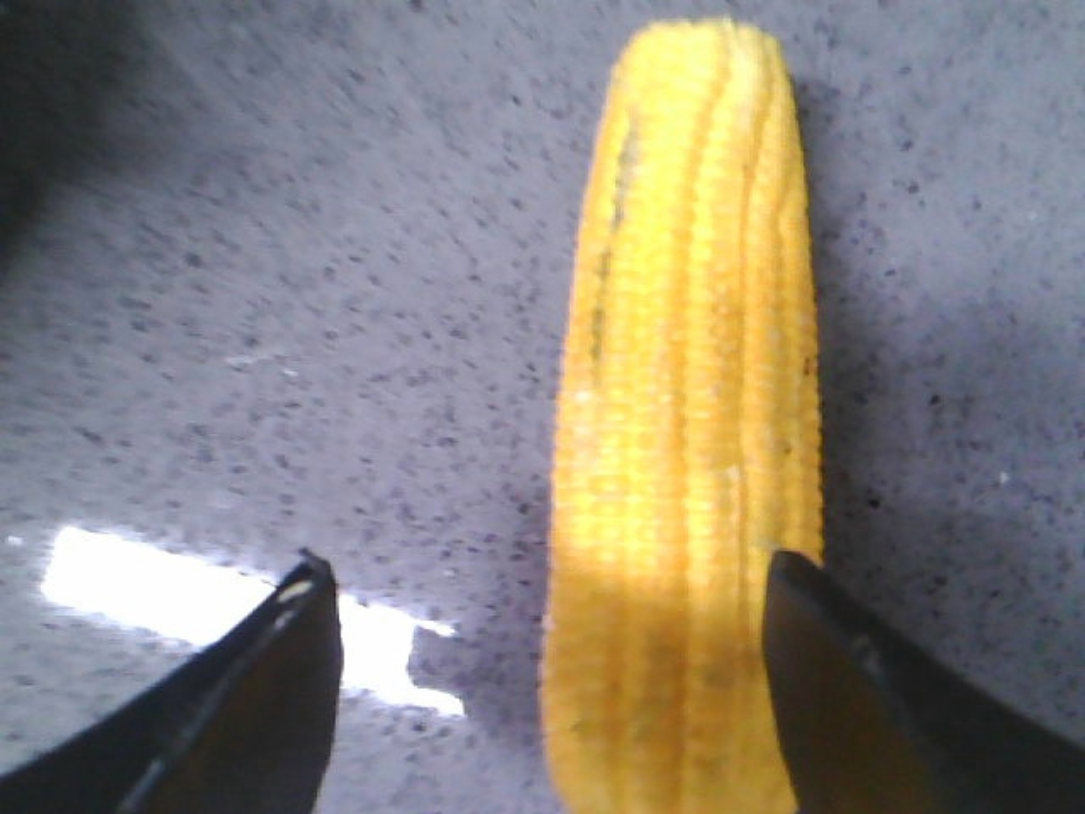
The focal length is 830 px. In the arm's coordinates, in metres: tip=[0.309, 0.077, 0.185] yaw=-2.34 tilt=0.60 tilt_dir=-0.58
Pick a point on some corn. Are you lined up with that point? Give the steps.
Corn: pixel (687, 441)
Where the gripper would land if it went straight down: (573, 608)
Gap right in the picture ~ 0.021 m
Gap up in the picture ~ 0.027 m
Picture right, in the arm's axes = (cos(yaw), sin(yaw)) = (cos(-2.34), sin(-2.34)) = (-0.696, -0.718)
Picture up, in the arm's axes = (-sin(yaw), cos(yaw)) = (0.718, -0.696)
Move = gap right * picture right + gap up * picture up = 0.021 * (-0.696, -0.718) + 0.027 * (0.718, -0.696) = (0.005, -0.034) m
Goal = tip + move = (0.309, 0.077) + (0.005, -0.034) = (0.314, 0.043) m
Length of the move = sqrt(0.005**2 + (-0.034)**2) = 0.034 m
Lined up (within 0.02 m)? 0.034 >= 0.02, so no
